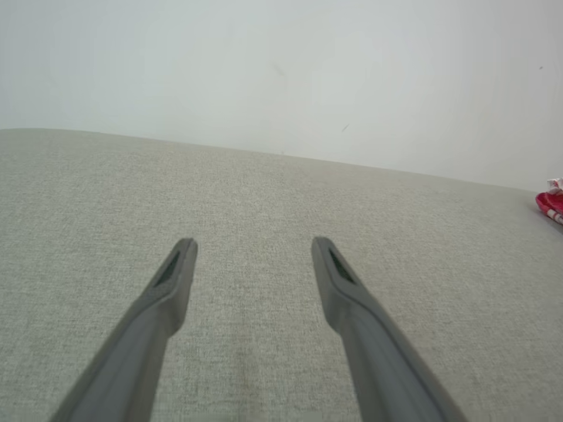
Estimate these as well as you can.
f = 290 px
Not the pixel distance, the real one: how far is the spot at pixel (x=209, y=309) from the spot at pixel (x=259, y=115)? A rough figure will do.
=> The distance is about 50 centimeters.
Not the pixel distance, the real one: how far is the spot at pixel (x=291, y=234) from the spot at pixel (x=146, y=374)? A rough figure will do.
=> The distance is about 20 centimeters.
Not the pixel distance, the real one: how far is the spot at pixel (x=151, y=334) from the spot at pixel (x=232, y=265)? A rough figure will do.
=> The distance is about 15 centimeters.
